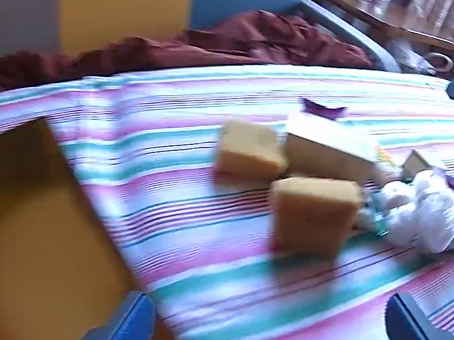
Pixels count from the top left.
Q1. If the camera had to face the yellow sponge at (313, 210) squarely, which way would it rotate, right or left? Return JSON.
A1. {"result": "right"}

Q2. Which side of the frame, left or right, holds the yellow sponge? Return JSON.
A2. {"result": "right"}

